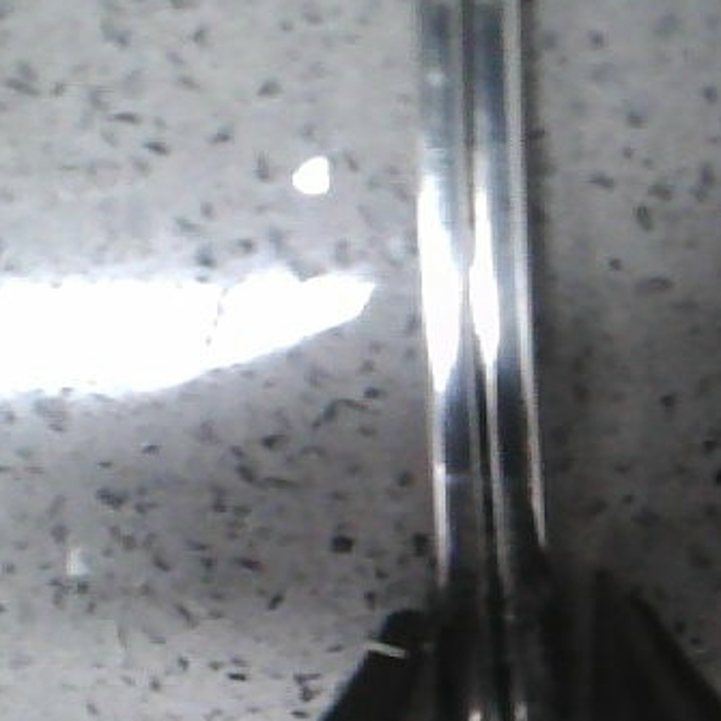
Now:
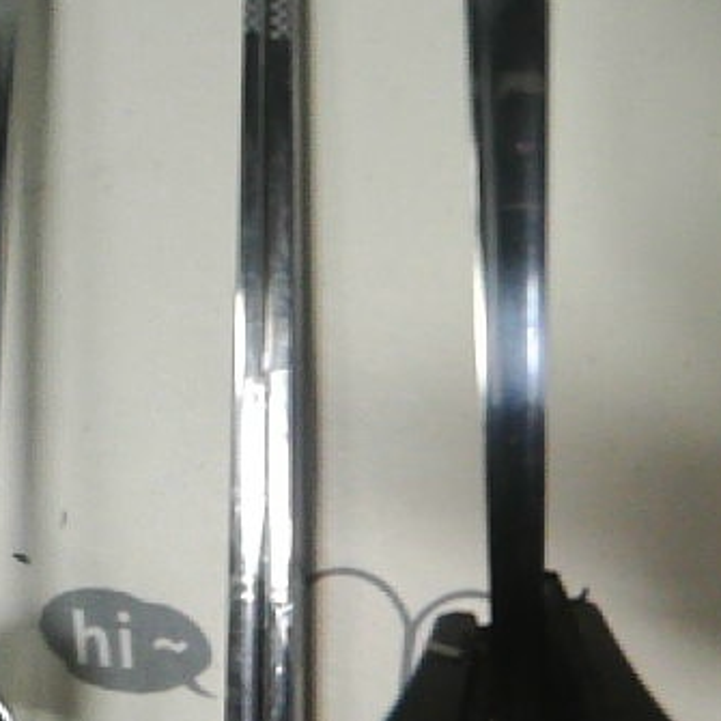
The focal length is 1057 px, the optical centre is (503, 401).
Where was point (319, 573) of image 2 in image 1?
out of view
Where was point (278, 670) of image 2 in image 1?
out of view
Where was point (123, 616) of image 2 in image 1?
out of view
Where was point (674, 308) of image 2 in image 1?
out of view
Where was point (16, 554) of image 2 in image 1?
out of view
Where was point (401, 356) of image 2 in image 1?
out of view
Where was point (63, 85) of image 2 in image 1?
out of view
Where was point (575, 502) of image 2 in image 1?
out of view
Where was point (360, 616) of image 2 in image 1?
out of view
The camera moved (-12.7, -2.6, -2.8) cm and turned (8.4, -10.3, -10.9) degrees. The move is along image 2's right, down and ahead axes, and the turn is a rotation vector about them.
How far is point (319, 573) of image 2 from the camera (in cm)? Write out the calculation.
In image 1: out of view, so can't triangulate
Depth ≈ 17.4 cm
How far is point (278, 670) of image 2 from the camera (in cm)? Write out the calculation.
In image 1: out of view, so can't triangulate
Depth ≈ 17.6 cm
